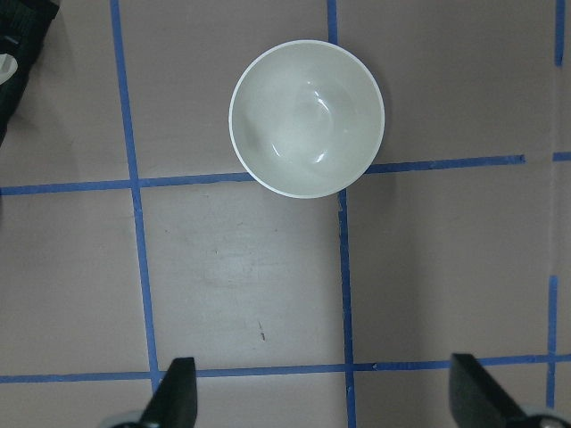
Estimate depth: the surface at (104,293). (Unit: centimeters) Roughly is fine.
About 50 cm.
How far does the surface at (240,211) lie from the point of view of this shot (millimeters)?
About 485 mm.
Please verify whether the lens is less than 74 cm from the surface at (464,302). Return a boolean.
True
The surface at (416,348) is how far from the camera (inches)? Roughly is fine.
About 20 in.
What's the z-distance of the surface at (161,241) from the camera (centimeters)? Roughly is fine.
About 49 cm.
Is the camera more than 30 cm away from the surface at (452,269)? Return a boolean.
True
